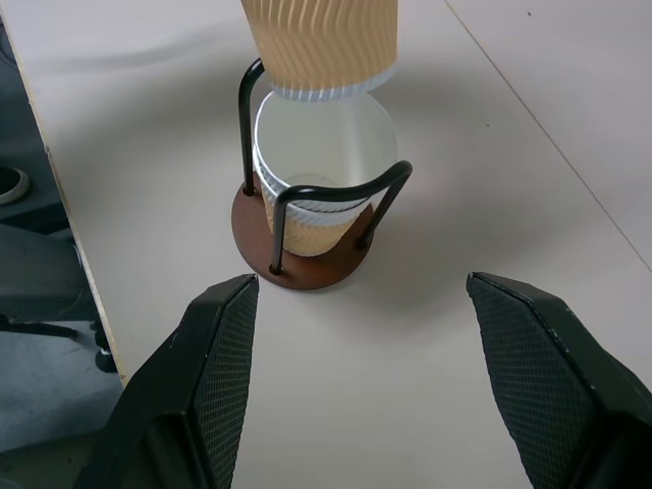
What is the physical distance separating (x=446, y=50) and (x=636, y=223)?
240 millimetres

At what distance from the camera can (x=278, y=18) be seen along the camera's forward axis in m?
0.129

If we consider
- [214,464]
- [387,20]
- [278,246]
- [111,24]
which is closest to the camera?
[214,464]

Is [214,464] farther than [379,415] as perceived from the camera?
No

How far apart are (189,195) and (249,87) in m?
0.130

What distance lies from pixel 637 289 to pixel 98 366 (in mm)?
1099

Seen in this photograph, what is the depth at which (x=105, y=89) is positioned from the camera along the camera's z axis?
322 millimetres

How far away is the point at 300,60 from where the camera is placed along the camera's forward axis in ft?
0.459

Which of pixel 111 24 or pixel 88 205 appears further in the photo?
pixel 111 24

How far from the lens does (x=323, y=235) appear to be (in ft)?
0.773

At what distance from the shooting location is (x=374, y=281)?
297 mm

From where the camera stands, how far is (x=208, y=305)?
0.079 m

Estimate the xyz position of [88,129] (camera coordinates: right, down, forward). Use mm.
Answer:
(-179, -89, 307)

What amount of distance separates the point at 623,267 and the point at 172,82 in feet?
1.354

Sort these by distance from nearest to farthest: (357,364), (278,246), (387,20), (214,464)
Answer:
1. (214,464)
2. (387,20)
3. (278,246)
4. (357,364)

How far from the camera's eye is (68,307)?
19.09 inches

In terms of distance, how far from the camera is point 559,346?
0.223ft

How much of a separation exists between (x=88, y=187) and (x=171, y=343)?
270 mm

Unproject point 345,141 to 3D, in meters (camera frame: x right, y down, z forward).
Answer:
(0.014, -0.060, 0.230)

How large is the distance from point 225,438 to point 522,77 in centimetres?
44.4

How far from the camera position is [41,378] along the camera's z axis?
3.243 feet

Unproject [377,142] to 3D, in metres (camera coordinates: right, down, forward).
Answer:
(0.031, -0.055, 0.216)
